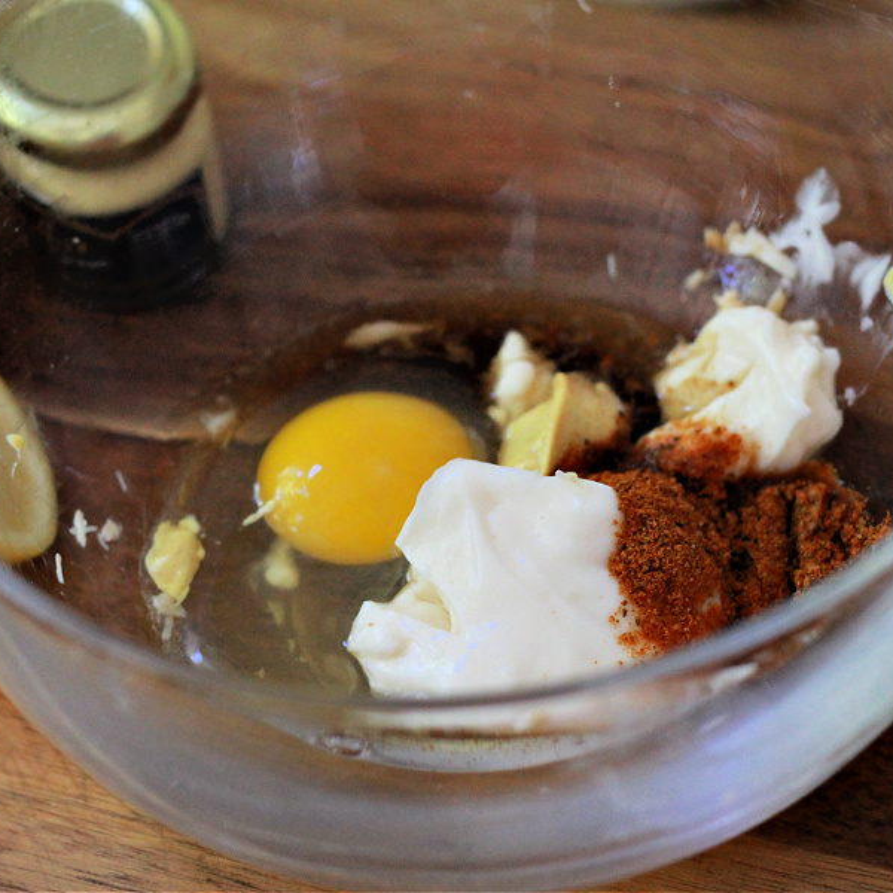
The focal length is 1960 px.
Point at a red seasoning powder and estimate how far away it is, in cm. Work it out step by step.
Position in the image: (725, 545)
Edges: (612, 575), (886, 518)
Apparent size = sqrt((886 - 612)**2 + (575 - 518)**2) = 280 px
Real size ~ 4.9 cm
Depth = focal length * real size / apparent size = 1960 * 4.9 / 280 = 34.3 cm
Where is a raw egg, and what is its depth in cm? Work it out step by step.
Position in the image: (354, 472)
Edges: (268, 523), (450, 415)
Apparent size = sqrt((450 - 268)**2 + (523 - 415)**2) = 212 px
Real size ~ 4.1 cm
Depth = focal length * real size / apparent size = 1960 * 4.1 / 212 = 37.9 cm
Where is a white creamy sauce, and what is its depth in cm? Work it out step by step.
Position in the image: (496, 587)
Edges: (365, 673), (618, 506)
Apparent size = sqrt((618 - 365)**2 + (673 - 506)**2) = 303 px
Real size ~ 5.2 cm
Depth = focal length * real size / apparent size = 1960 * 5.2 / 303 = 33.6 cm
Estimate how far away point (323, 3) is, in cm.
40.0
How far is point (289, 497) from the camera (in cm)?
38.2
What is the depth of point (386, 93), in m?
0.407
